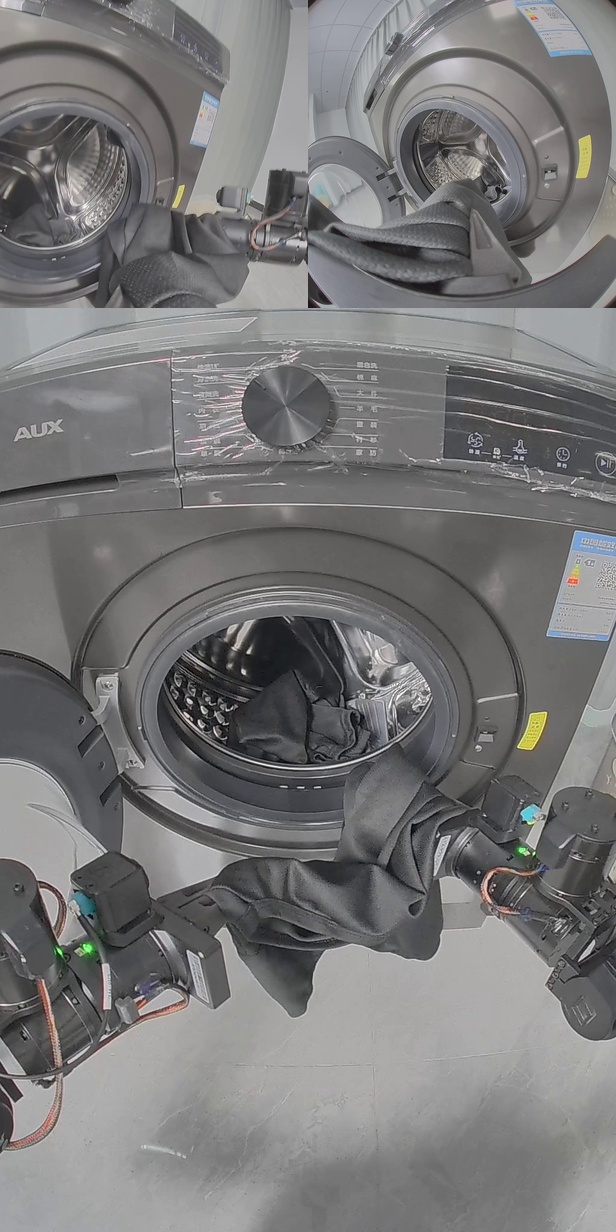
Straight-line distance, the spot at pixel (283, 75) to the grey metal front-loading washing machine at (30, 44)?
Close to 2783 millimeters.
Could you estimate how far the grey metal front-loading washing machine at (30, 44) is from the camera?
Around 174 millimeters.
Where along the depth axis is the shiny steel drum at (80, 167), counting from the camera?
Depth: 567 millimeters.
